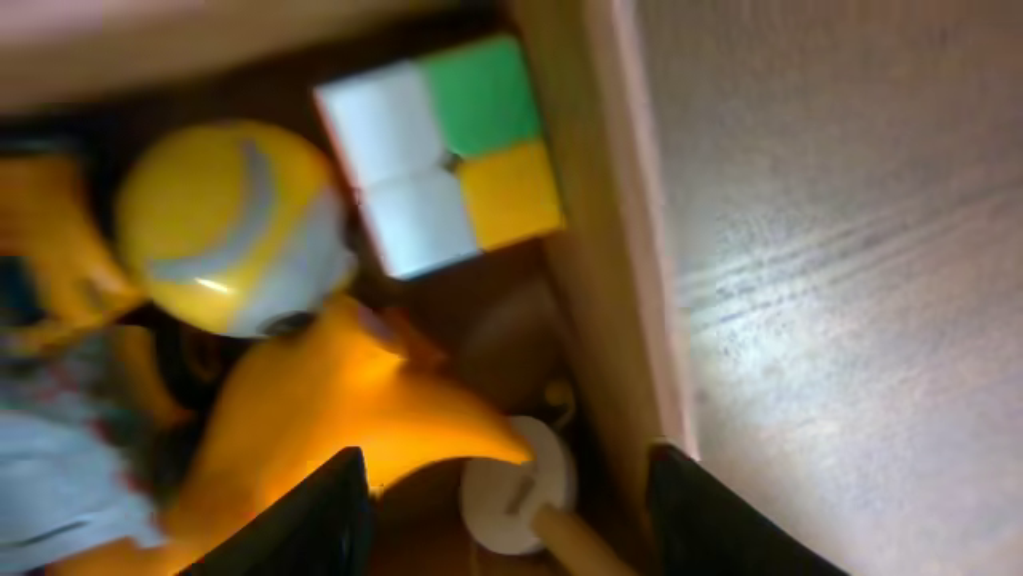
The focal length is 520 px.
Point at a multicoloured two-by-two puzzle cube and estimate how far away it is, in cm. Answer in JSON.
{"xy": [432, 119], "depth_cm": 12.6}
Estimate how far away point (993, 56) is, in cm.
21.6
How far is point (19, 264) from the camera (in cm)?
11.4
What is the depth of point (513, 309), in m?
0.20
